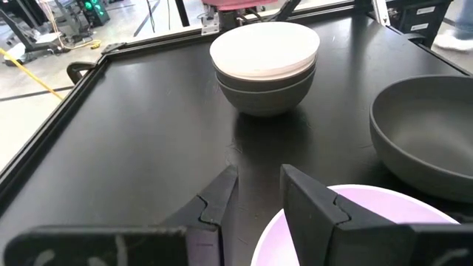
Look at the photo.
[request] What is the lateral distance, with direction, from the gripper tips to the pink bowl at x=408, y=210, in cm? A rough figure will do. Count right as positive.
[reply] +11
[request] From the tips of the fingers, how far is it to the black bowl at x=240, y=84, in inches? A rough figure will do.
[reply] 9
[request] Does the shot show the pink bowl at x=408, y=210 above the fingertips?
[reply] no
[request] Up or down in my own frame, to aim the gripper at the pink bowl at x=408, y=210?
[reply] down
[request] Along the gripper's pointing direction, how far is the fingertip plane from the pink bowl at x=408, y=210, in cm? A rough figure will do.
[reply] 5
